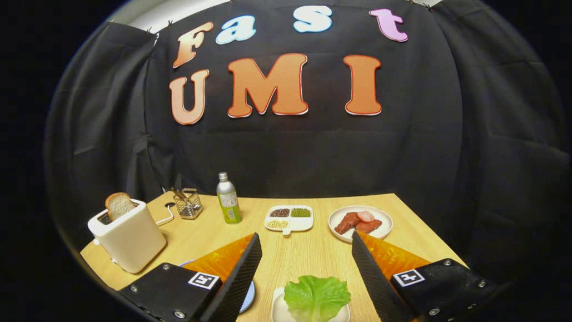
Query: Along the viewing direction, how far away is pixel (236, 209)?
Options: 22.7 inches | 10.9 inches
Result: 22.7 inches
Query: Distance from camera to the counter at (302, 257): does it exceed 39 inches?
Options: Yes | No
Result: No
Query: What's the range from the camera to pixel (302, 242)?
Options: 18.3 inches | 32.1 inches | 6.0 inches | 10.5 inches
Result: 18.3 inches
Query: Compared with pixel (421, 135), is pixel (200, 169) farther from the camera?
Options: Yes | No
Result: Yes
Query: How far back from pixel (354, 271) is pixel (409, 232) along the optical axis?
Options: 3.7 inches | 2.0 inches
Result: 3.7 inches
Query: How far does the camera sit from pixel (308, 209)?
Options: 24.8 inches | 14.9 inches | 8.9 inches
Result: 24.8 inches
